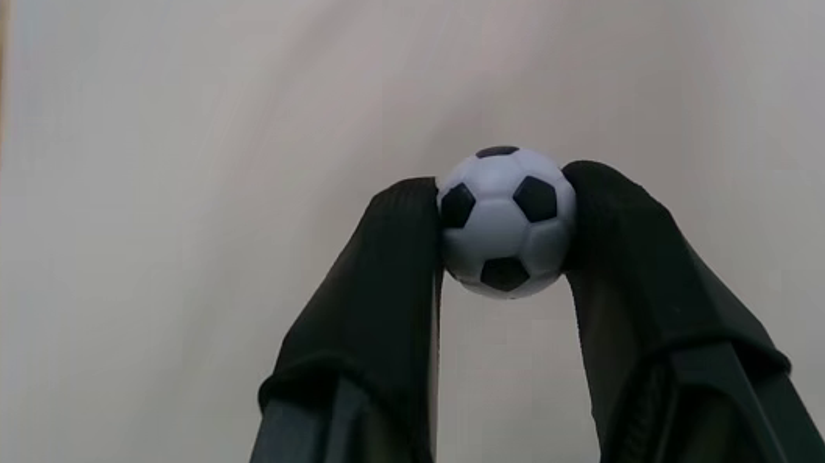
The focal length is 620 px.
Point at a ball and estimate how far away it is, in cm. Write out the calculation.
Pixel: (509, 219)
Edge pixels: (500, 148), (517, 297)
Size in the image = √((517 − 500)² + (297 − 148)²) = 150 px
True size ≈ 2.2 cm
Depth = focal length × true size ÷ size in the image = 620 × 2.2 ÷ 150 = 9.1 cm
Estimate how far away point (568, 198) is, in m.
0.089
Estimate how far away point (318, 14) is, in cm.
15.5
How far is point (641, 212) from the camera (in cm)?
7.8
